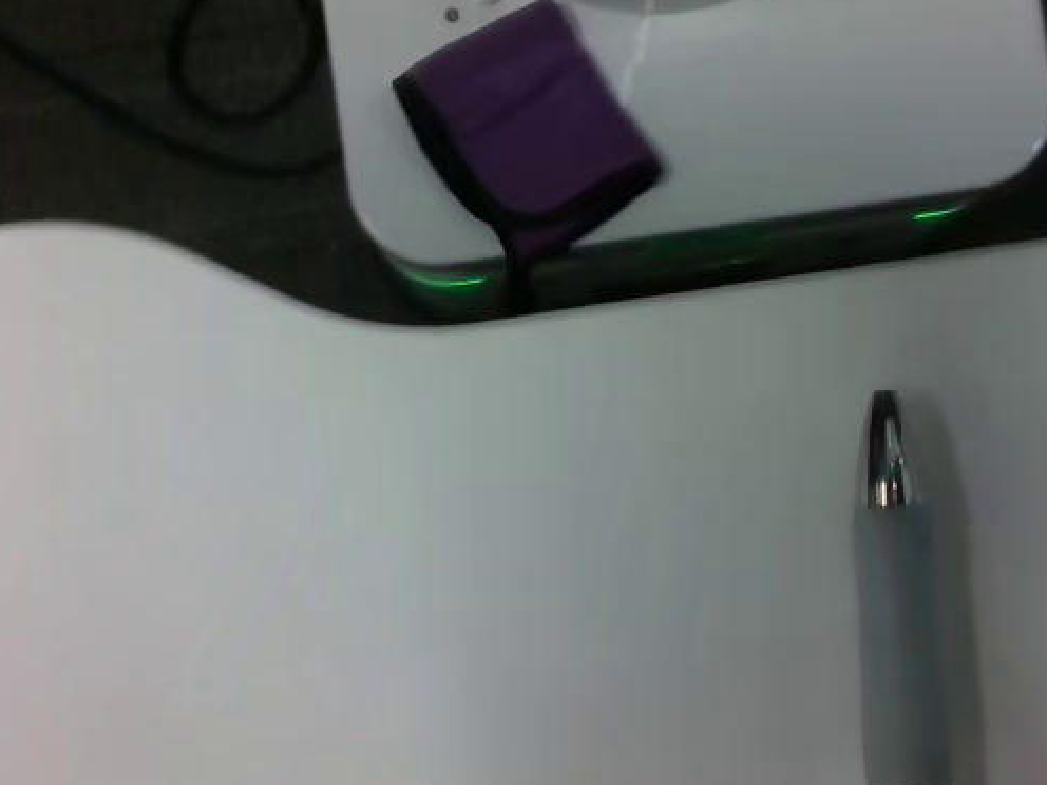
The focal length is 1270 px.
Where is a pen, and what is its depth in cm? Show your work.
Location: (906, 726)
Endpoints: (860, 631), (938, 626)
Size in the image = √((938 - 860)² + (631 - 626)²) = 78 px
Real size ≈ 1.1 cm
Distance from the camera = focal length · real size / size in the image = 1270 · 1.1 / 78 = 17.9 cm
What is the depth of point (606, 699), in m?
0.189
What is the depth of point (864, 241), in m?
0.751
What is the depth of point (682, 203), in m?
0.693
